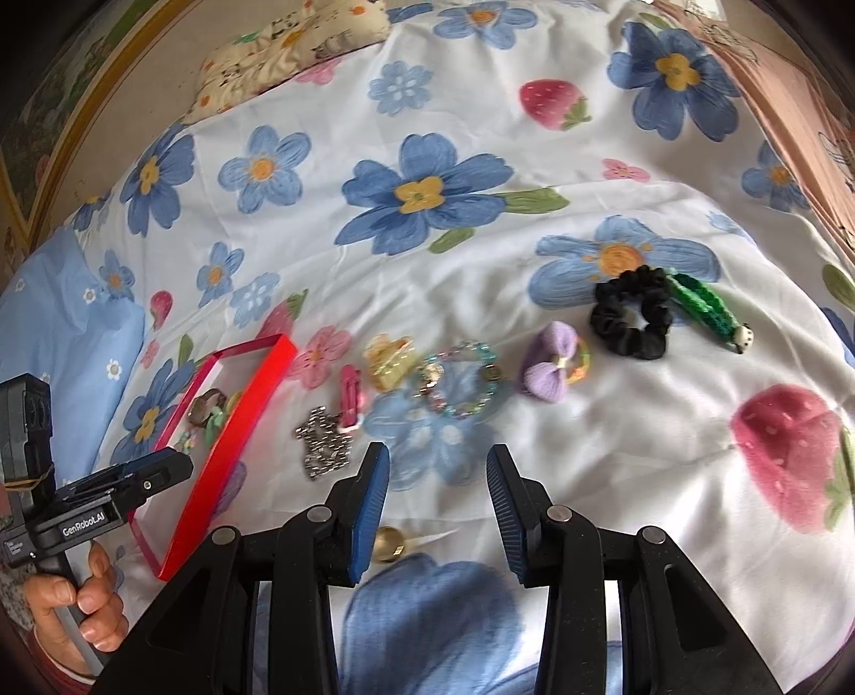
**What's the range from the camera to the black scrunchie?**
Around 191 millimetres

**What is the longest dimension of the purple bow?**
Around 49 millimetres

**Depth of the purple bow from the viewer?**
Around 196 millimetres

